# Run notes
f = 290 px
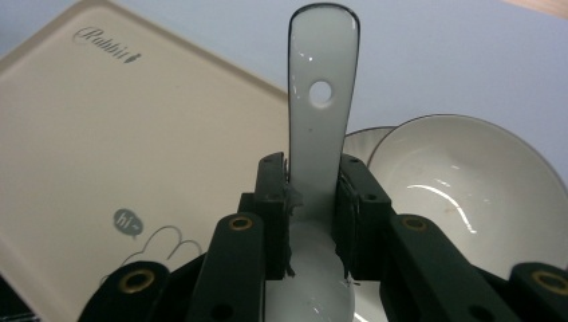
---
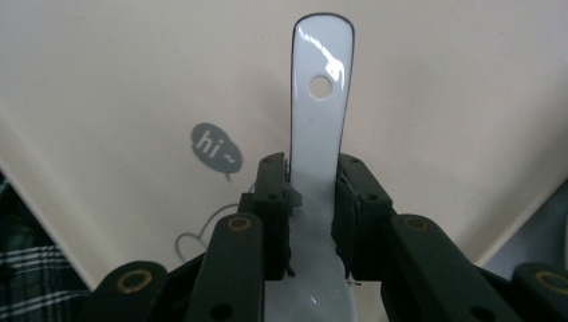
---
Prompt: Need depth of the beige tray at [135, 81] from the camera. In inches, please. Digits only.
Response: 6

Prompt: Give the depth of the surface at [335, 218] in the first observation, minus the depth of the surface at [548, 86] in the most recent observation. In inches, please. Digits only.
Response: -1

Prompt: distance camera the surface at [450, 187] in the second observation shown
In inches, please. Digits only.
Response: 5

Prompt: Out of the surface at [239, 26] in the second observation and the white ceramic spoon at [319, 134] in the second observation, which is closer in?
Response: white ceramic spoon at [319, 134] in the second observation

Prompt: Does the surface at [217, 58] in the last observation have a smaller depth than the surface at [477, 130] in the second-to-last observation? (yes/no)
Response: Yes

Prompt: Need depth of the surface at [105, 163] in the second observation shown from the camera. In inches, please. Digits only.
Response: 6

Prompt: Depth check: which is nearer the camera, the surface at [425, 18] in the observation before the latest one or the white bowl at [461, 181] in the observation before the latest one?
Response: white bowl at [461, 181] in the observation before the latest one

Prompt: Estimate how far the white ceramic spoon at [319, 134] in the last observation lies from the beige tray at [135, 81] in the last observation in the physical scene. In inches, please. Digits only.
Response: 5

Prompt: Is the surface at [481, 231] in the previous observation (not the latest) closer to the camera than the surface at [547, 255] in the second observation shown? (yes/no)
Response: No

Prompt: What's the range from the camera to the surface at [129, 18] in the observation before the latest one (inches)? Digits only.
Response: 14

